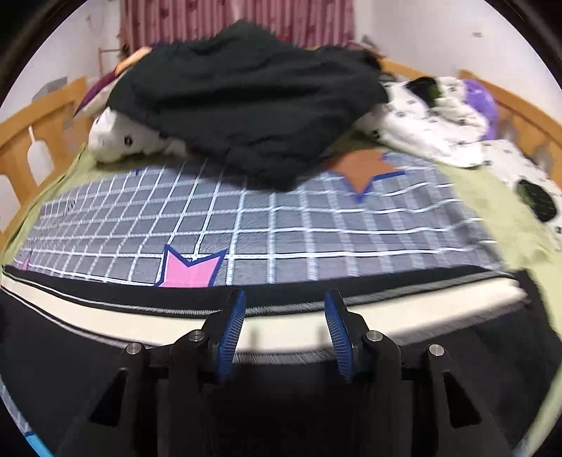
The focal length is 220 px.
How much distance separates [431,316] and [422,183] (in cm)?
24.0

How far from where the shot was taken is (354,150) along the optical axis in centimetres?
37.7

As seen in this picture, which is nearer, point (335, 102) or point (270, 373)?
point (270, 373)

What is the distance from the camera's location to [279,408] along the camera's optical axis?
12.1cm

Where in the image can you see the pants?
(87, 342)

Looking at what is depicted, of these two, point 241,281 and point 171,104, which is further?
point 171,104

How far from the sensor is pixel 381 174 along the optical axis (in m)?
0.33

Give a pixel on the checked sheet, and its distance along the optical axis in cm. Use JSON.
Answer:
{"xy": [281, 225], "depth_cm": 26.5}

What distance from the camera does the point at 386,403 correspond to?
0.04 meters

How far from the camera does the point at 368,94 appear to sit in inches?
12.01

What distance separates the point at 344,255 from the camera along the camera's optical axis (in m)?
0.24

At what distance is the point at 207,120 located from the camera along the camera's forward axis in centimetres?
28.2

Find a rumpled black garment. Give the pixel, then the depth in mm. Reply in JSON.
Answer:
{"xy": [245, 105], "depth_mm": 281}

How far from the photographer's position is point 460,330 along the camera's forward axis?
13.2cm

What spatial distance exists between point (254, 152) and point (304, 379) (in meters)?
0.27

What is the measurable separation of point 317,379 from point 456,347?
0.12 meters

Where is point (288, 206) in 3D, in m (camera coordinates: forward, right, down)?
(0.289, 0.005, -0.044)

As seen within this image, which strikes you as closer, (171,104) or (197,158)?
(171,104)

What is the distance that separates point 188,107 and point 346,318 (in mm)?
365

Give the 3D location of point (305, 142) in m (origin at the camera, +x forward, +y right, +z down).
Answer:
(0.288, 0.029, -0.138)
